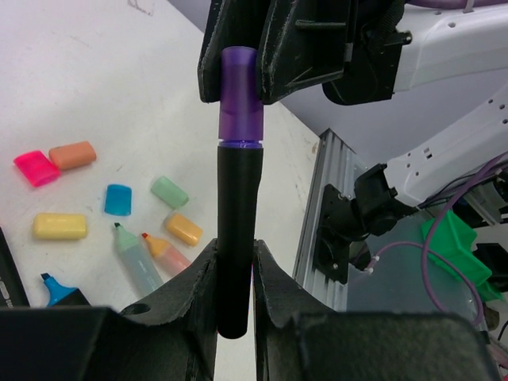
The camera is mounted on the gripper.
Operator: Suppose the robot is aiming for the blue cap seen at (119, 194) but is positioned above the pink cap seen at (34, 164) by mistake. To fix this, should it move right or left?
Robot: Right.
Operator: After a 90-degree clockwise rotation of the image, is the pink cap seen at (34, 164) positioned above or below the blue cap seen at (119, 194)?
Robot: Above.
